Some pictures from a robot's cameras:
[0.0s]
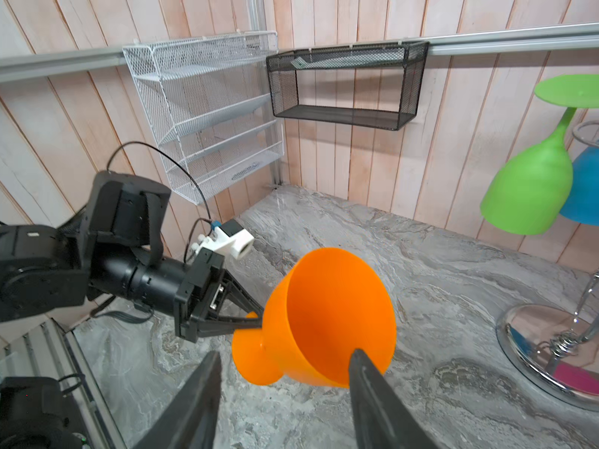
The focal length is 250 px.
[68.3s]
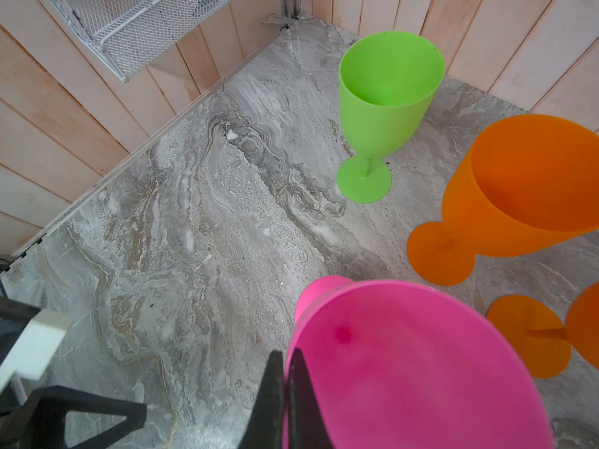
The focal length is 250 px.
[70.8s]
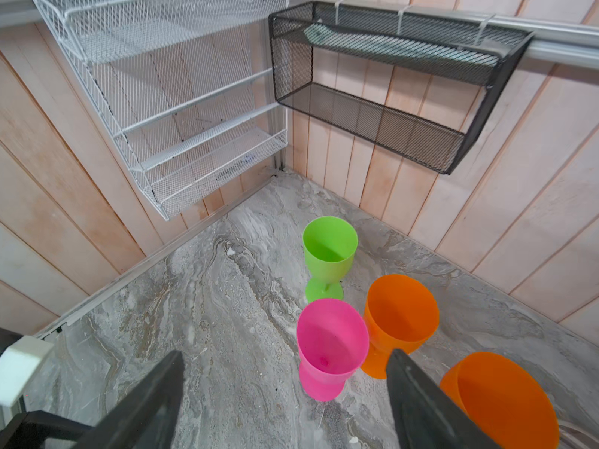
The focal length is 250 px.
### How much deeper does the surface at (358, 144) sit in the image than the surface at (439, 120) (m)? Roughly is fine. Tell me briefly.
That's about 0.13 meters.

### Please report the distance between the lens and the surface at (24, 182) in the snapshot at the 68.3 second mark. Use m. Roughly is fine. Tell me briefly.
The surface at (24, 182) in the snapshot at the 68.3 second mark sits about 0.38 meters away.

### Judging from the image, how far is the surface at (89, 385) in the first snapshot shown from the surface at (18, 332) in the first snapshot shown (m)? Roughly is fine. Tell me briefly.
Around 0.24 meters, point to point.

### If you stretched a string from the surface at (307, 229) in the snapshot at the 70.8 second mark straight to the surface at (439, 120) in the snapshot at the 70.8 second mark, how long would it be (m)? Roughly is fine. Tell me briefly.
Just about 0.30 meters.

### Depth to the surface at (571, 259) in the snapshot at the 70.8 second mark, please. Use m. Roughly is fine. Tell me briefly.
Estimated at 0.44 meters.

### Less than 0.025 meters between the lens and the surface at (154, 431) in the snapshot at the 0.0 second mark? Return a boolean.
false

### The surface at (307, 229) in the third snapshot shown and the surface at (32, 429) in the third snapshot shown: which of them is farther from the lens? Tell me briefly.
I'd go with the surface at (307, 229) in the third snapshot shown.

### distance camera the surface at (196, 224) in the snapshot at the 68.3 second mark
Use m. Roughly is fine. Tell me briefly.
About 0.36 meters.

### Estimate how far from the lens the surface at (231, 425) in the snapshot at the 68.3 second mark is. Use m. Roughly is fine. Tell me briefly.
That's 0.27 meters.

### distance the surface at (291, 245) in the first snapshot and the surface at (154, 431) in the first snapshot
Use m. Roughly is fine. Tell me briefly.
Straight line: 0.59 meters.

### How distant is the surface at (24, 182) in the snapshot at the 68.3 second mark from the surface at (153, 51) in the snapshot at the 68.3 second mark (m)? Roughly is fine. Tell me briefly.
It comes to 0.30 meters.

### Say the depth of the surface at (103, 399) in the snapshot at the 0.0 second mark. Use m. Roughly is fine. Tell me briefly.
It's 0.39 meters away.

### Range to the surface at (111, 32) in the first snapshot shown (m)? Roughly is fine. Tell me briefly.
I'd say 0.46 meters.

